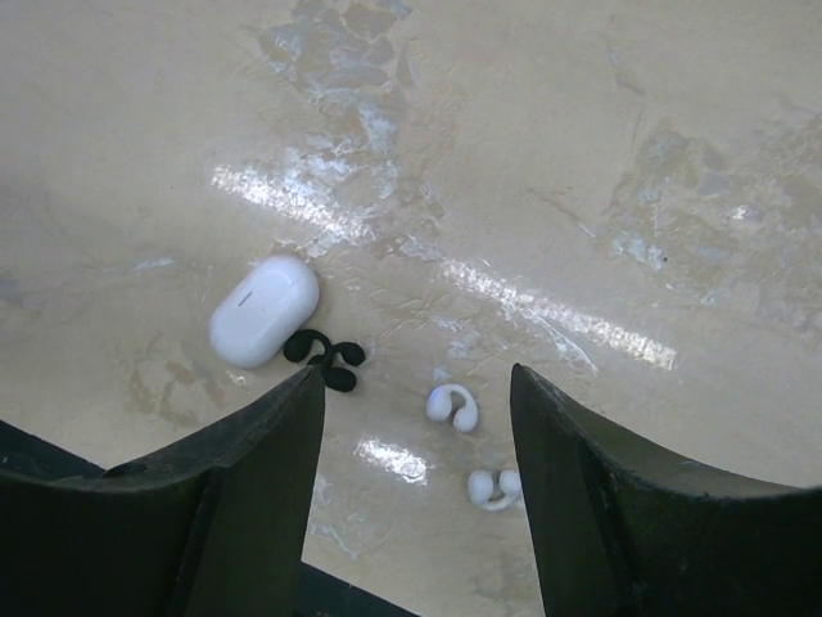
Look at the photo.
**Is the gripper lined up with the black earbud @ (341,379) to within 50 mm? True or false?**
false

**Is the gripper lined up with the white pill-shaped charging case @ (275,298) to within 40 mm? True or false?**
false

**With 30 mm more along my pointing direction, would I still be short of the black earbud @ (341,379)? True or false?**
true

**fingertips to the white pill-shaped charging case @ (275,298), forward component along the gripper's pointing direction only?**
9.1 cm

